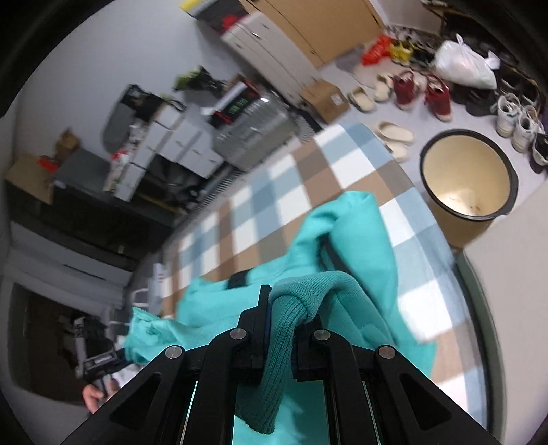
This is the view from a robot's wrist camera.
Question: what depth is the point at (x=197, y=204) at
Answer: 1.587 metres.

Question: From this vantage point, how far off is the point at (x=261, y=309)?
Answer: 0.099 metres.

Question: Do you think the point at (x=166, y=81) or the point at (x=287, y=325) is closer to the camera?
Answer: The point at (x=287, y=325).

